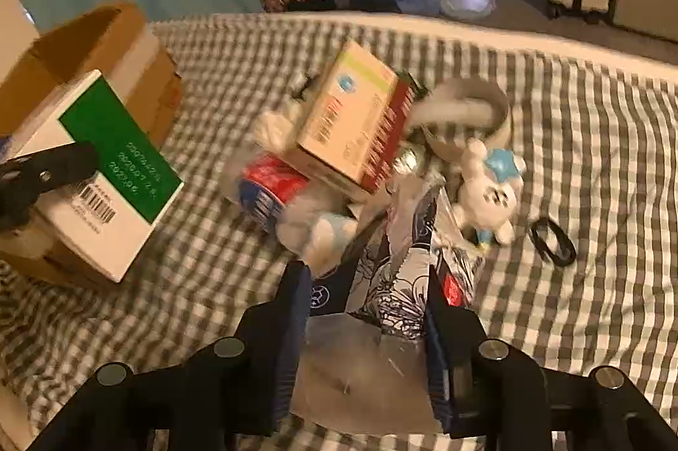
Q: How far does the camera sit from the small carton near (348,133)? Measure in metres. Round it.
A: 0.27
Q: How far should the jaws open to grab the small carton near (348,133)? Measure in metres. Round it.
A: 0.07
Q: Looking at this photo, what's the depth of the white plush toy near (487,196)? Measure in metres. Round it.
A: 0.26
